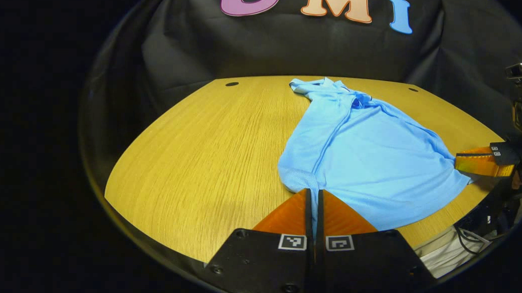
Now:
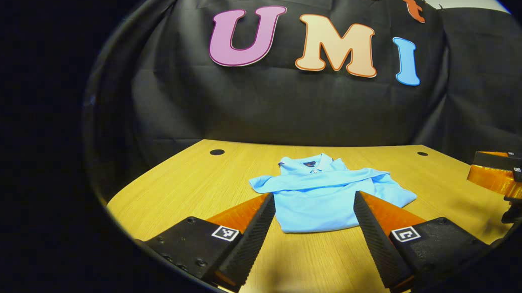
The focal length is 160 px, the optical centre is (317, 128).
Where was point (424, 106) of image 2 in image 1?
[416, 53]
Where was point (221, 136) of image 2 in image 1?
[232, 74]
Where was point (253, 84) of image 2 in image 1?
[263, 28]
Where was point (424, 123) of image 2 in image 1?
[417, 67]
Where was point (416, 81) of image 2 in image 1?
[409, 31]
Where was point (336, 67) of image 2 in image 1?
[336, 14]
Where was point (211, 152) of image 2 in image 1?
[226, 84]
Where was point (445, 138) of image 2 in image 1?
[437, 84]
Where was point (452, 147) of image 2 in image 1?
[441, 91]
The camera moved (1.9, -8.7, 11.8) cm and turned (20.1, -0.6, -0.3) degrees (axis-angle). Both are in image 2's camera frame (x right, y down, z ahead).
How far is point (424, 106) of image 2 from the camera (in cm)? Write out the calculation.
Same point in image 1: (416, 53)
Lens distortion: too large to triangulate
Depth ~ 66.6 cm
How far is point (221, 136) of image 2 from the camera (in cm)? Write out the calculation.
Same point in image 1: (232, 74)
Lens distortion: too large to triangulate
Depth ~ 57.0 cm
